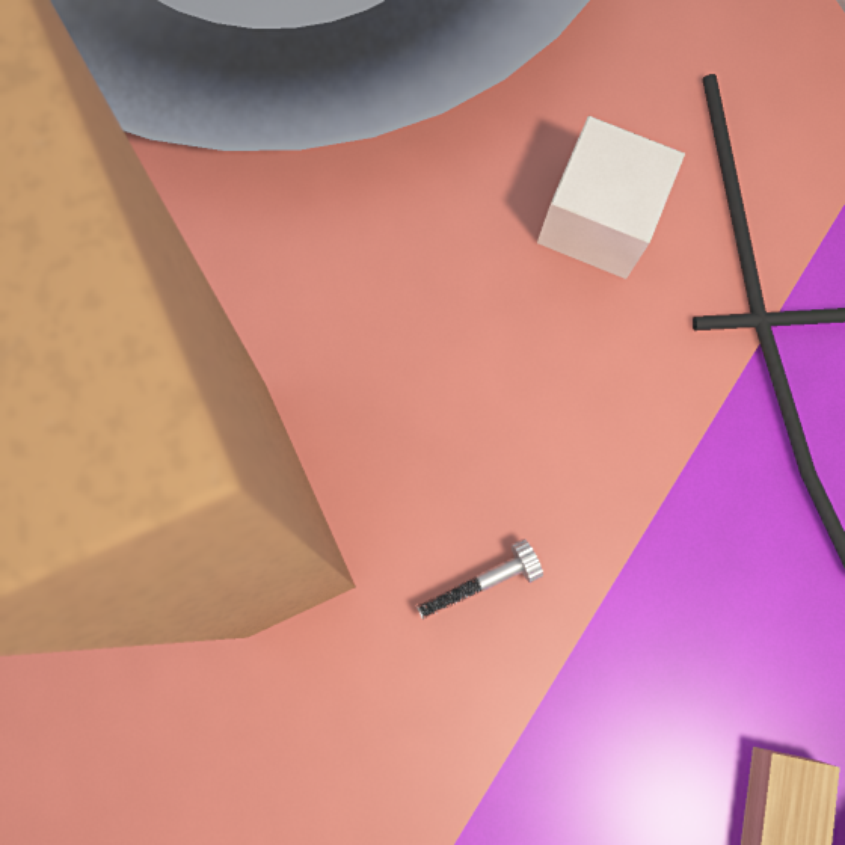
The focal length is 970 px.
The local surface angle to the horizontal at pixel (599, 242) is 90°.
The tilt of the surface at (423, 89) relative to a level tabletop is 23°.
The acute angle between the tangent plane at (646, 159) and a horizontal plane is 0°.
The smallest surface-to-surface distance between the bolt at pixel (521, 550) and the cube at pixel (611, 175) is 0.09 meters.
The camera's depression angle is 78°.
